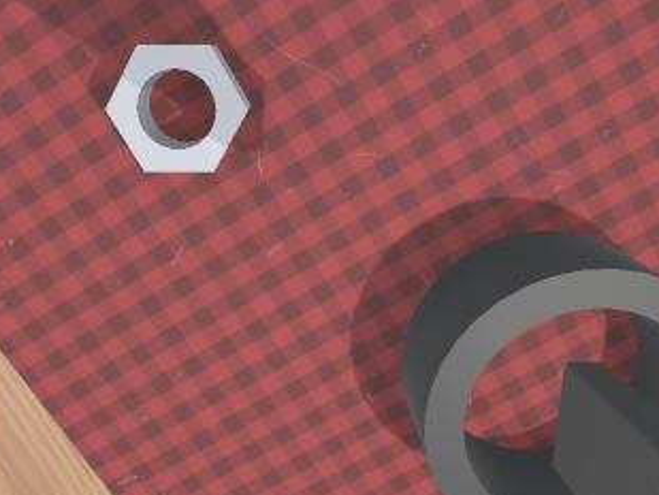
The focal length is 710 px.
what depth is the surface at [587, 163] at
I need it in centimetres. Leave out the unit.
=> 25.4
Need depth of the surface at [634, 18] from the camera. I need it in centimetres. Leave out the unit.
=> 24.3
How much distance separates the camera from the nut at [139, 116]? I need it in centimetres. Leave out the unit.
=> 22.4
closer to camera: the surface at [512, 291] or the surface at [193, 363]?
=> surface at [512, 291]
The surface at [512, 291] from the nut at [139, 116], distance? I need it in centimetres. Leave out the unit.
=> 12.7
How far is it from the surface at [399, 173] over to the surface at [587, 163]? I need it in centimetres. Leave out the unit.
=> 6.5
